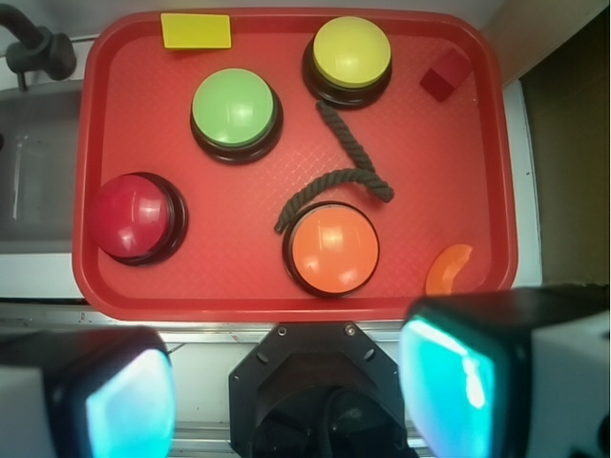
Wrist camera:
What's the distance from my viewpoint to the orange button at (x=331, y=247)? 25.7 cm.
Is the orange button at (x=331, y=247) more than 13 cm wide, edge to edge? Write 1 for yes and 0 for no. 0
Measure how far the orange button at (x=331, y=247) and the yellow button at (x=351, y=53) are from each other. 17.3 cm.
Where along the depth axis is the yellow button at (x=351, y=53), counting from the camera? 27.3 cm.
